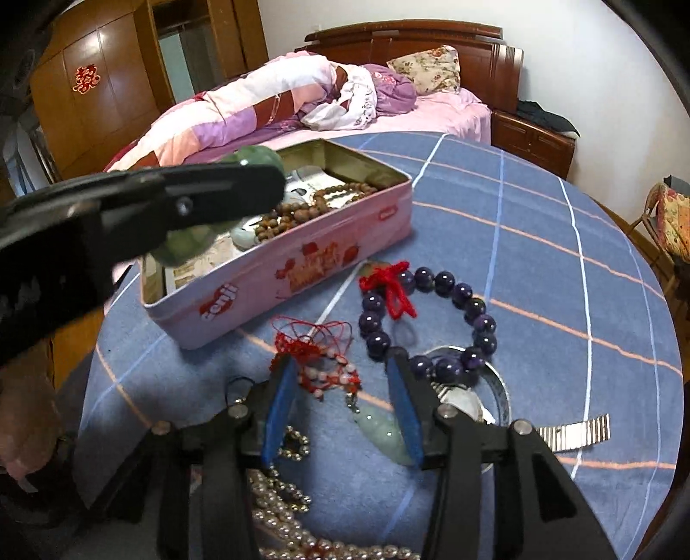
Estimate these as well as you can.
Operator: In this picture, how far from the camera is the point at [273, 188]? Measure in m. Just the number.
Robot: 0.08
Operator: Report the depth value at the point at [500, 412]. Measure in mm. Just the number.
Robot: 108
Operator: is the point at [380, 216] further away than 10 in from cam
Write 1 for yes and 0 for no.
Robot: 0
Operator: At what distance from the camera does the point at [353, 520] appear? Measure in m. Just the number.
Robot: 0.09
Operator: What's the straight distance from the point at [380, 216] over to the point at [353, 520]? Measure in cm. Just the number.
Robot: 17
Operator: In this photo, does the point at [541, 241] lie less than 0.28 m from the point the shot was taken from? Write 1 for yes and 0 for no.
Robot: 1
